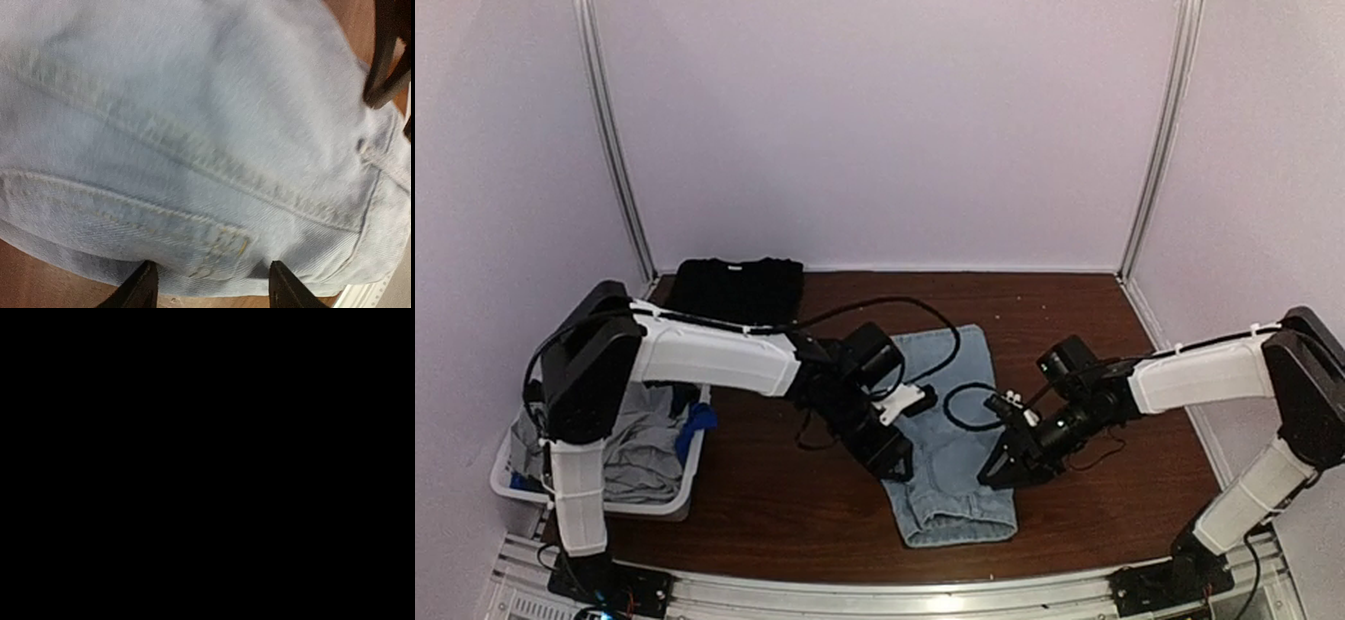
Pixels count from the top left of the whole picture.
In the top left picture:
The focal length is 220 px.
The planar move that aligns the end effector with the denim located at (x=193, y=115) is 0.9 centimeters left and 6.6 centimeters up.
The gripper's remaining advance to be level with the denim located at (x=193, y=115) is 2.9 centimeters.
